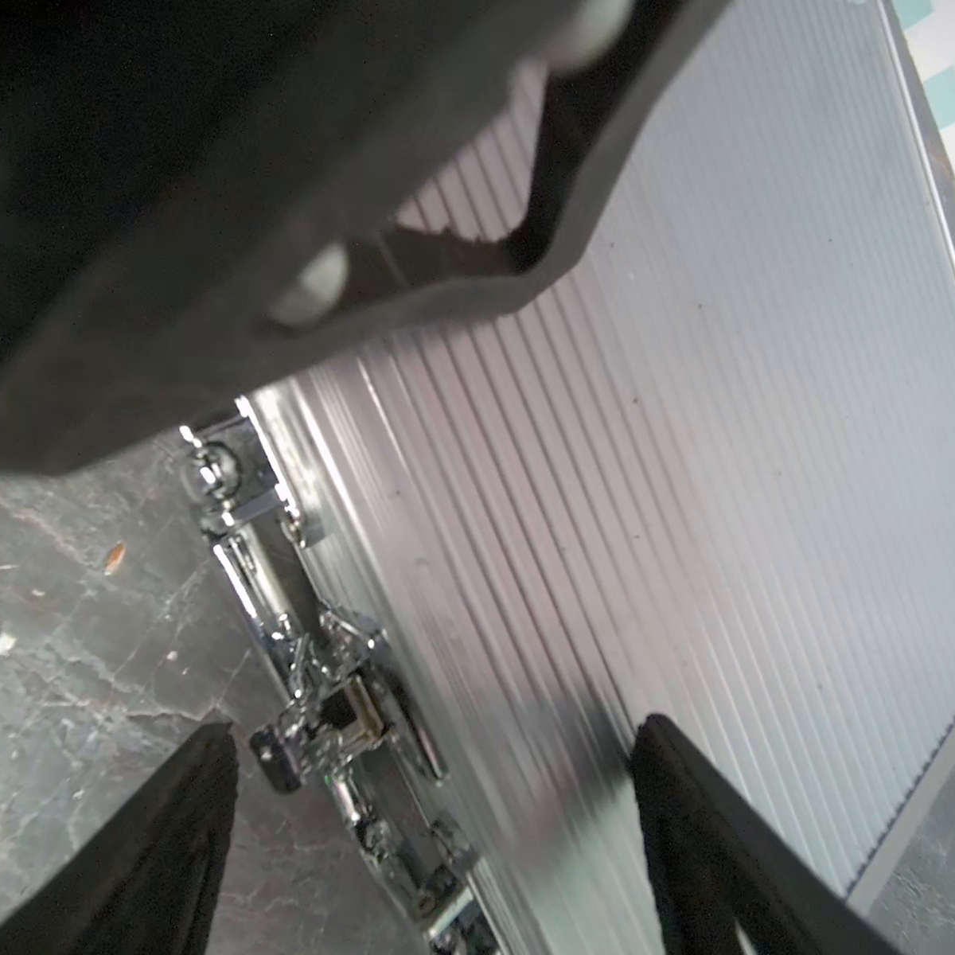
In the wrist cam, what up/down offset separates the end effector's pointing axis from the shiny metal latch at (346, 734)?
0.002 m up
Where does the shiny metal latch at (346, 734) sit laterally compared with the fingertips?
0.015 m left
